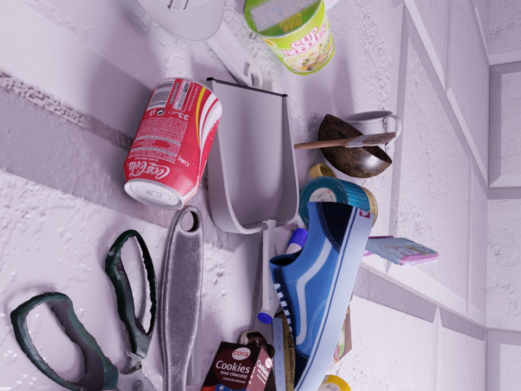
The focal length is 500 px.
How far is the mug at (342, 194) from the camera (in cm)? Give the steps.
Edges: (298, 200), (376, 200)
Actual size across the line of sight: about 11.3 cm
Size in the image = 376 - 298 = 78 px
Distance = focal length * actual size / size in the image = 500 * 11.3 / 78 = 72.4 cm
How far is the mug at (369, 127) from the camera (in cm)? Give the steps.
Edges: (342, 118), (391, 155)
Actual size across the line of sight: about 10.3 cm
Size in the image = sqrt((391 - 342)^2 + (155 - 118)^2) = 61 px
Distance = focal length * actual size / size in the image = 500 * 10.3 / 61 = 84.4 cm
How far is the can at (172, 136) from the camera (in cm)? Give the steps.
Edges: (193, 80), (151, 206)
Actual size across the line of sight: about 11.5 cm
Size in the image = sqrt((193 - 151)^2 + (206 - 80)^2) = 133 px
Distance = focal length * actual size / size in the image = 500 * 11.5 / 133 = 43.2 cm
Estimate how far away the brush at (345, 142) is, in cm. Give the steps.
Edges: (293, 147), (395, 137)
Actual size across the line of sight: about 13.2 cm
Size in the image = sqrt((395 - 293)^2 + (147 - 137)^2) = 102 px
Distance = focal length * actual size / size in the image = 500 * 13.2 / 102 = 64.7 cm
